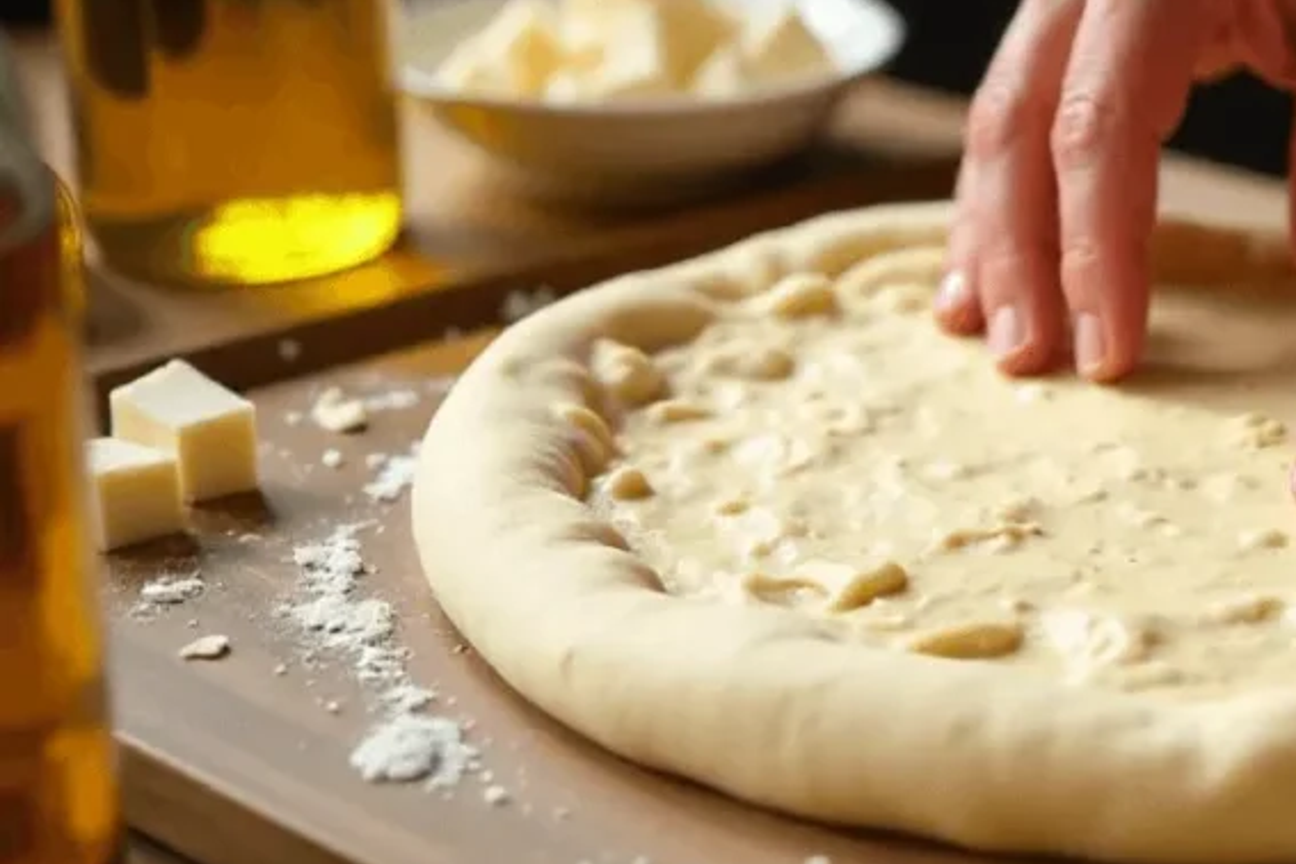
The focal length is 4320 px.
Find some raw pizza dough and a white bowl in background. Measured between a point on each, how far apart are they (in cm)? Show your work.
Raw pizza dough: pixel (1082, 579), depth ≈ 84.4 cm
White bowl in background: pixel (657, 122), depth ≈ 108.6 cm
Offset across the image ≈ 15.2 cm
Depth offset = 108.6 - 84.4 = 24.2 cm
Straight-line distance = √(offset across the image² + depth offset²) = √(15.2² + 24.2²) = 28.6 cm
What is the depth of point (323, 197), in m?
1.053
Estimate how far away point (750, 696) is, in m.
0.774
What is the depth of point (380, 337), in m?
1.034
